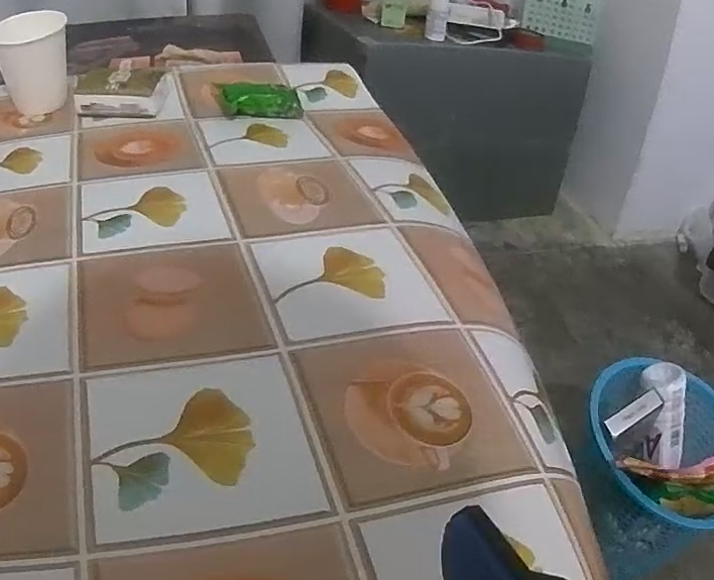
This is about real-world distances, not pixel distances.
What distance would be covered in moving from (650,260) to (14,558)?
4.897 ft

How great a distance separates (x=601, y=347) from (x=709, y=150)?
68.5 cm

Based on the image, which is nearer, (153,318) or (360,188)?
(153,318)

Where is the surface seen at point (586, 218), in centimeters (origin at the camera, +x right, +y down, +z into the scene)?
(58.8, -18.6, 149.8)

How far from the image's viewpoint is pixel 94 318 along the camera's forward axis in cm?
29.8

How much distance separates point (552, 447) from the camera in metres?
0.290

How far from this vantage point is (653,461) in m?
0.743

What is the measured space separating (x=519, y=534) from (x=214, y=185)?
0.303 meters

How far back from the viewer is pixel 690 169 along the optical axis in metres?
1.384

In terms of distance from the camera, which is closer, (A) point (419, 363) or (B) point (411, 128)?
(A) point (419, 363)

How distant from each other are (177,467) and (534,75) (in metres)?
1.169

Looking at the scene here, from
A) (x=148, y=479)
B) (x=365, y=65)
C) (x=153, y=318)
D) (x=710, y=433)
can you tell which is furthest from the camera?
(x=365, y=65)

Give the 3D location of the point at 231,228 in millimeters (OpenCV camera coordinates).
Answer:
(-77, -39, 379)

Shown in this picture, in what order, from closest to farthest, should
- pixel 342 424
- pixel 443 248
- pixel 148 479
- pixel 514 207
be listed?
pixel 148 479
pixel 342 424
pixel 443 248
pixel 514 207

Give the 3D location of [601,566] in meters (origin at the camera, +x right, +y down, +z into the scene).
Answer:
(0.115, 0.115, 0.241)

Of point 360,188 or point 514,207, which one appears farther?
point 514,207

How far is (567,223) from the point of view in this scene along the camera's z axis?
1454 mm

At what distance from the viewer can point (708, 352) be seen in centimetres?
116.7

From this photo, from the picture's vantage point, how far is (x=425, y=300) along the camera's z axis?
0.348 meters

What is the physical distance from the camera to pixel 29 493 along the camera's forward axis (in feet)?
0.692

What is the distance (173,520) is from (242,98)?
0.390 metres

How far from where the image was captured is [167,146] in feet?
1.517

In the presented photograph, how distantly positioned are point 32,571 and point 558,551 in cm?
20.8
